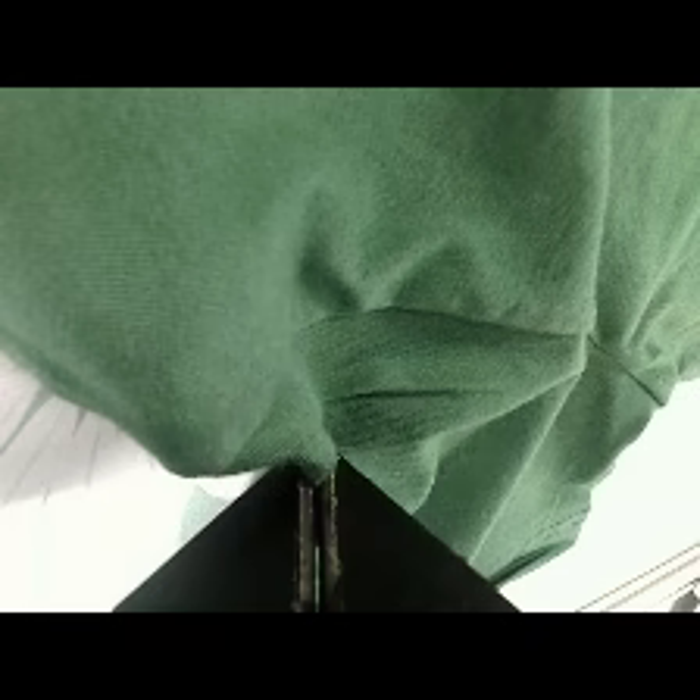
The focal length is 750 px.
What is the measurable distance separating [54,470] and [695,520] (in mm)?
400

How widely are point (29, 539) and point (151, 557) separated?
32 mm

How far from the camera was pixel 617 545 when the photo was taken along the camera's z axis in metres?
0.374

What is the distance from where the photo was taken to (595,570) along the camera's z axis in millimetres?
373

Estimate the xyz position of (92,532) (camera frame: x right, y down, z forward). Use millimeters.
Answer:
(-49, 36, 158)

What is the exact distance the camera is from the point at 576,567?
1.164ft

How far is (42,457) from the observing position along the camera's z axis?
0.140 m

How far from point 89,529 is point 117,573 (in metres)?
0.018

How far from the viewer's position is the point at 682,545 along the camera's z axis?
1.470ft

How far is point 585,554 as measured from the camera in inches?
13.94

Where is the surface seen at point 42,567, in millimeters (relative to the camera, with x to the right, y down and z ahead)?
(-58, 42, 154)

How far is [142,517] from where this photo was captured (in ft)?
0.537

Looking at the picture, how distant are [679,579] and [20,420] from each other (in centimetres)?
46.0

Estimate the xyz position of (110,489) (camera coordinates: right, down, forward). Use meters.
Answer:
(-0.044, 0.026, 0.154)

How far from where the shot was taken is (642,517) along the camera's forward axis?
1.229ft

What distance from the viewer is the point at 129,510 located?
0.161 metres

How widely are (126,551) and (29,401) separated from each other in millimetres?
50
